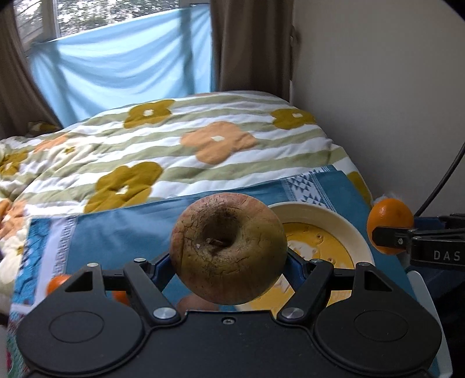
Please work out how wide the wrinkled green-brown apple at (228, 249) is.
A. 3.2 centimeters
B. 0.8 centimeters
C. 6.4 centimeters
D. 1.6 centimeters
C
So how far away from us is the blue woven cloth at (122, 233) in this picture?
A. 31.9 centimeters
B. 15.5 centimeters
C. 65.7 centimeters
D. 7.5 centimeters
A
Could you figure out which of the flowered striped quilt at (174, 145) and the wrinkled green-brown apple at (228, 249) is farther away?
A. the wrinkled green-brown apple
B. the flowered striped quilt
B
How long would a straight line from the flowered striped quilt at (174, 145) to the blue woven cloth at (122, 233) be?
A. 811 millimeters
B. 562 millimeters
B
